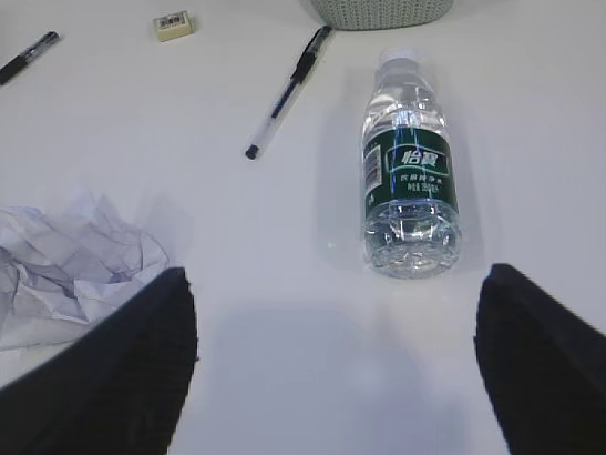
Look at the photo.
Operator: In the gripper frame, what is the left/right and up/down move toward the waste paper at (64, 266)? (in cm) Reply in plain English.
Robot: To line the gripper up with the waste paper at (64, 266) in its own frame, it should move 15.6 centimeters left and 11.5 centimeters down.
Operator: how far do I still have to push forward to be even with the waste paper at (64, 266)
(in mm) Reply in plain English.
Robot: The forward offset of the waste paper at (64, 266) from the gripper's fingertips along the gripper's axis is 177 millimeters.
